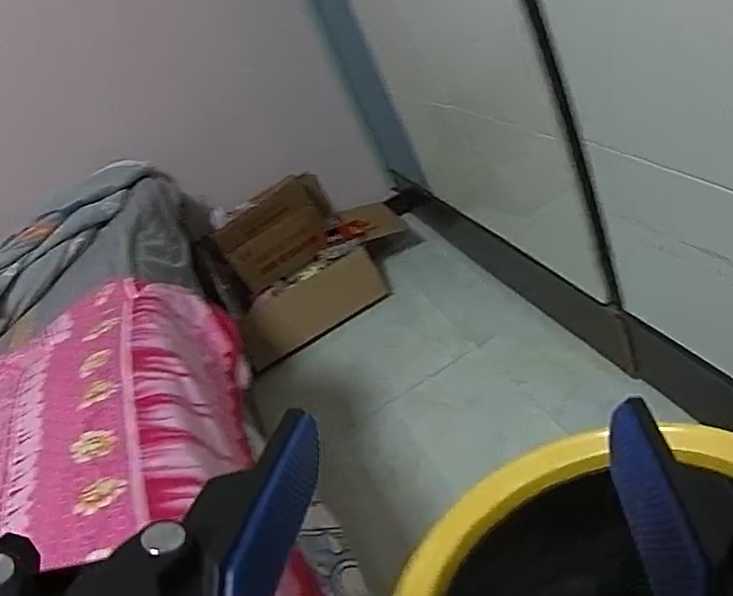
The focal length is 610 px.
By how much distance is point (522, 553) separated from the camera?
0.390 metres

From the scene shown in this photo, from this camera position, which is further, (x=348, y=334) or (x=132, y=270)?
(x=348, y=334)

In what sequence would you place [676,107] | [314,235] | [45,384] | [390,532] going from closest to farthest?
[676,107] < [45,384] < [390,532] < [314,235]

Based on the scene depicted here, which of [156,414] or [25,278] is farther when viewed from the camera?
[25,278]

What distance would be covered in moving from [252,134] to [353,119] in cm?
32.0

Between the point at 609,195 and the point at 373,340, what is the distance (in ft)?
2.808

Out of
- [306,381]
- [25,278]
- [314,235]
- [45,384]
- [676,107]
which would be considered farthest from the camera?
[314,235]

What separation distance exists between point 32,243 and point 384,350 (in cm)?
90.7

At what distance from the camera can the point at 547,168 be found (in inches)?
35.92

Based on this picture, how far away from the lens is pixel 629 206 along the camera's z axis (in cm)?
74.7

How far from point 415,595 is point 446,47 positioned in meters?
0.911

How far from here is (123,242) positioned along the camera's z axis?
120.9 cm

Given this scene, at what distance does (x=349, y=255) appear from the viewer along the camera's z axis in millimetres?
1619

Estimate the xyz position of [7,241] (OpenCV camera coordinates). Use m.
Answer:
(-0.909, -0.125, 1.330)

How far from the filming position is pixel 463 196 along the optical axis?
1369 millimetres

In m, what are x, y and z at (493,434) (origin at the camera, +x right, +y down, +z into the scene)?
(0.237, 0.262, 1.126)

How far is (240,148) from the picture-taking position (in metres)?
1.787

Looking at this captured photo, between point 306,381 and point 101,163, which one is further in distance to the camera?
point 101,163

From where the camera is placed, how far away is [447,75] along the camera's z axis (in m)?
1.061

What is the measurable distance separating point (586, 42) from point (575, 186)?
27.0 centimetres

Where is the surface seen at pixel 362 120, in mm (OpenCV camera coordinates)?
(-22, -555, 1856)

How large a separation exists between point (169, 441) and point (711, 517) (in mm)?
558

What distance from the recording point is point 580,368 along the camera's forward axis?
1.150m
